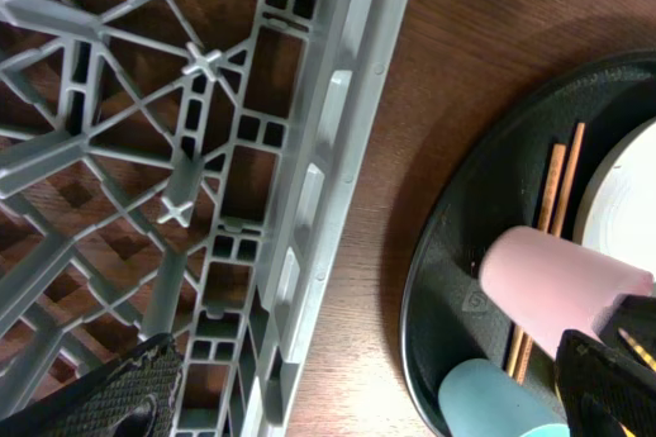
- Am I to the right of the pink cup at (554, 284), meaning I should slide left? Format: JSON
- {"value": false}
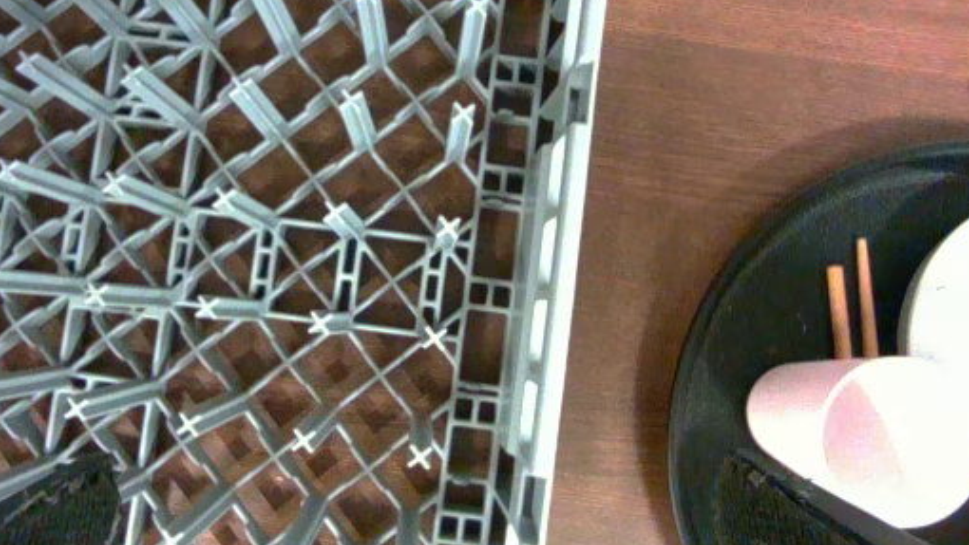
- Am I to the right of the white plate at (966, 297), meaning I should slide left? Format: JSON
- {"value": false}
